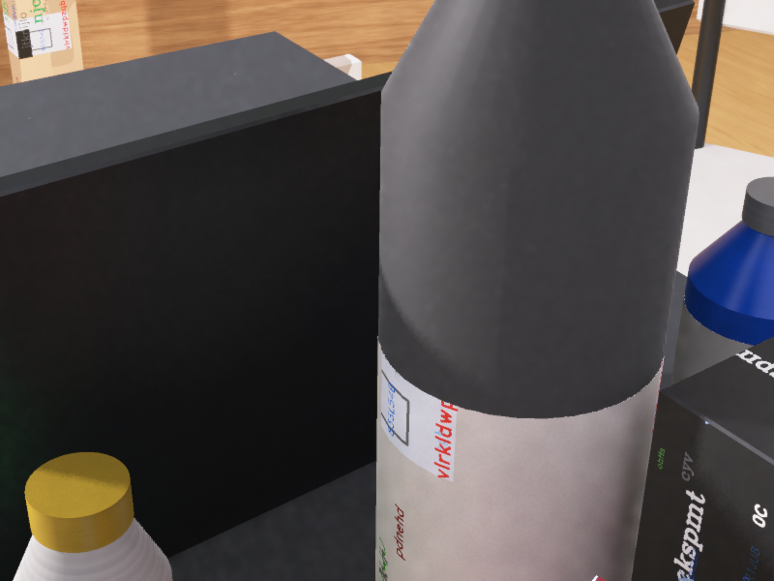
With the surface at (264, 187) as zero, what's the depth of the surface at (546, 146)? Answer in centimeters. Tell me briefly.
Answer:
Close to -10.5 centimeters.
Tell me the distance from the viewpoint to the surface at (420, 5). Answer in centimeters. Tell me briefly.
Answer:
Looks like 323.1 centimeters.
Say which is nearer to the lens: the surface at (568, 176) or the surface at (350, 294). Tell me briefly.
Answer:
The surface at (568, 176).
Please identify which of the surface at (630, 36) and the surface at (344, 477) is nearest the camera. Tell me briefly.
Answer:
Closer: the surface at (630, 36)
